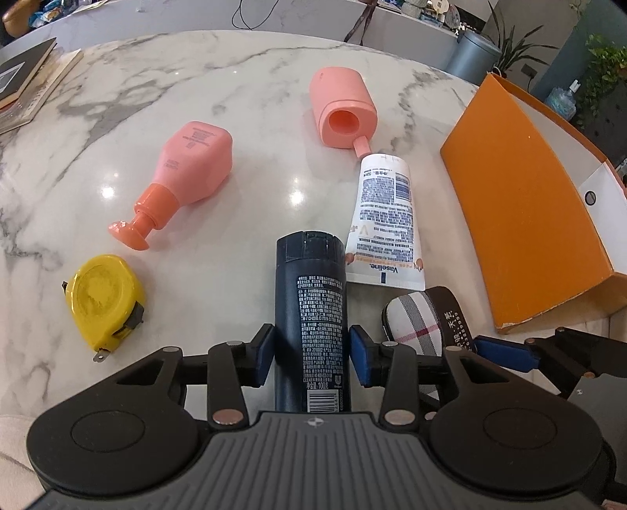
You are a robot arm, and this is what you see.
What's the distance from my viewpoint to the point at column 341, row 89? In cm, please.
The depth is 22.3 cm.
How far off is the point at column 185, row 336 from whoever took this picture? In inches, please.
Close to 6.2 in.
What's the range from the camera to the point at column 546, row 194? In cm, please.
Close to 15.7 cm.
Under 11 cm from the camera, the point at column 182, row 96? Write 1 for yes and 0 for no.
0
